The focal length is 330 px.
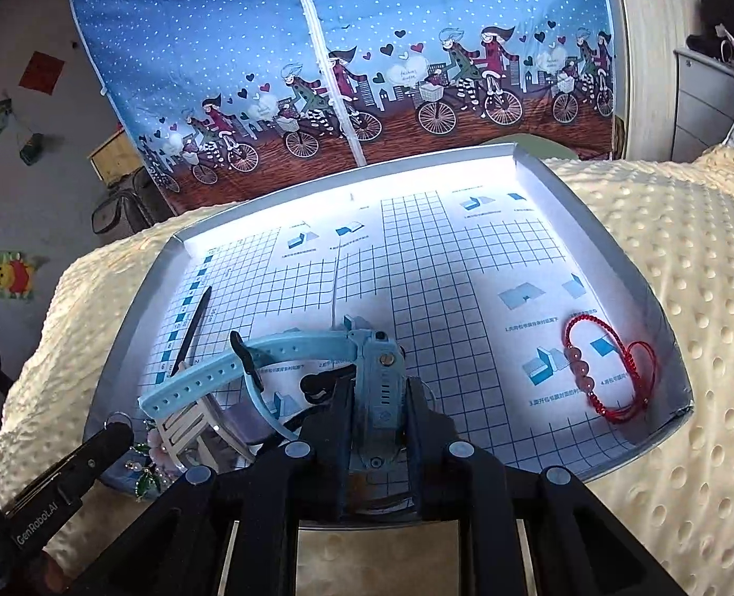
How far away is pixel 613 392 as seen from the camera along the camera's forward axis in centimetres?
12.1

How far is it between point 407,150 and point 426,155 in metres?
0.60

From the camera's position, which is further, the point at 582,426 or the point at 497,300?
the point at 497,300

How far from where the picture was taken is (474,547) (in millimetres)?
45

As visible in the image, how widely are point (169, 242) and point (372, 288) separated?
0.23 meters

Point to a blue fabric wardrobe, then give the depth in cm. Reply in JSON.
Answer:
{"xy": [318, 55], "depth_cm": 60.4}

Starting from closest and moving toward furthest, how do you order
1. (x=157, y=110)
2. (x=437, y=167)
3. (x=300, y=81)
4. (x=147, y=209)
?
(x=437, y=167) → (x=300, y=81) → (x=157, y=110) → (x=147, y=209)

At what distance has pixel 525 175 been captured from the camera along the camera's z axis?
232 millimetres

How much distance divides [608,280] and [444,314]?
0.333 ft

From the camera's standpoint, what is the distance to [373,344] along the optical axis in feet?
0.40

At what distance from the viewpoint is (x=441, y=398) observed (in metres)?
0.15

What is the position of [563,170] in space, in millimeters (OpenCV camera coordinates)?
(180, -119, 243)

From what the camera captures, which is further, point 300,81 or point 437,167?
point 300,81

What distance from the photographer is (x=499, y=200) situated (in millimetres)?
238

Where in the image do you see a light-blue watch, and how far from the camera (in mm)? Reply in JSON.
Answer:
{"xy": [370, 372], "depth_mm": 113}

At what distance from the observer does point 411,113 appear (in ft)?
2.31

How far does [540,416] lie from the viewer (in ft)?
0.42

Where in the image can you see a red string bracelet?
[608,367]

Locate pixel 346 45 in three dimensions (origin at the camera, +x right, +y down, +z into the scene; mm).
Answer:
(-51, -585, 581)
